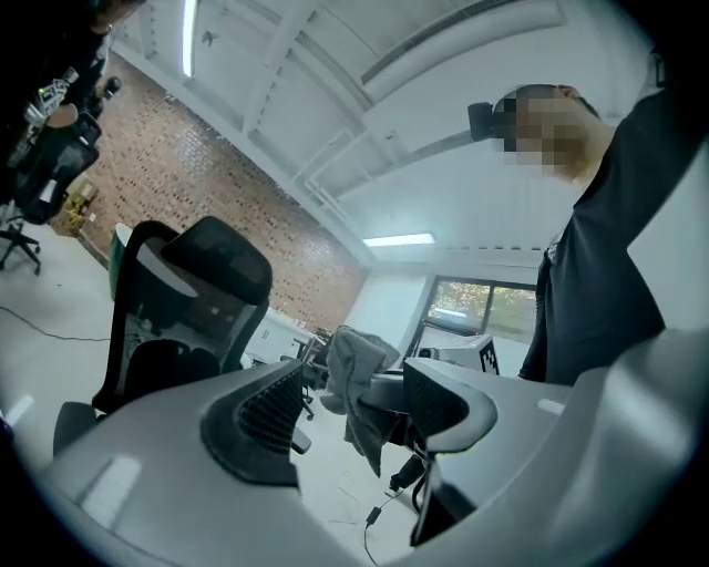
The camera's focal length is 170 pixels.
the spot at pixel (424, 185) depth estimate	1.797 m
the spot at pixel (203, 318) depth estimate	0.413 m
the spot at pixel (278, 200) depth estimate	2.412 m
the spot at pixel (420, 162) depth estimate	1.418 m
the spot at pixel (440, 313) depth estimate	2.644 m
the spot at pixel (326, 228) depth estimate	3.030 m
